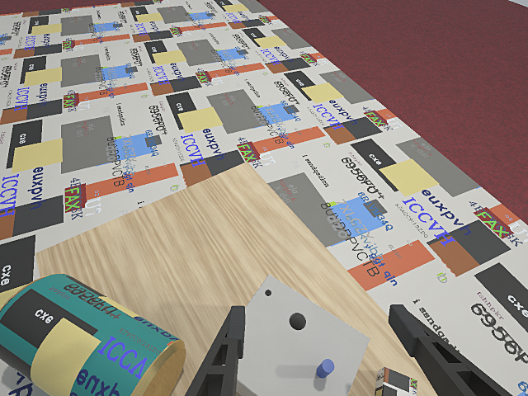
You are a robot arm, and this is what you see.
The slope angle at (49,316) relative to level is 4°.
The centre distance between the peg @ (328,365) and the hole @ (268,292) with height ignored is 0.057m.
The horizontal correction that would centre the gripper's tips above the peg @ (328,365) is 0.018m.
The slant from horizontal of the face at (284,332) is 0°.
